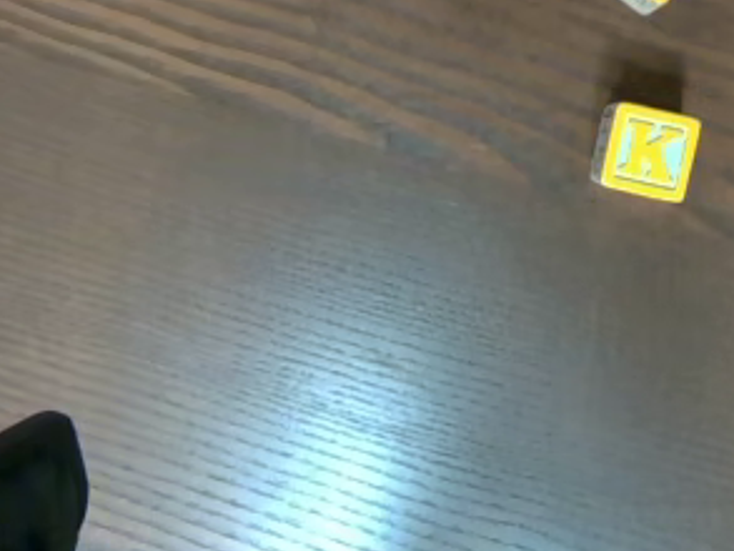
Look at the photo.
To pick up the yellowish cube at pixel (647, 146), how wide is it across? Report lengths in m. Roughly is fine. 0.03m
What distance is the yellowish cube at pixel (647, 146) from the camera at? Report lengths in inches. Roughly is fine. 11in
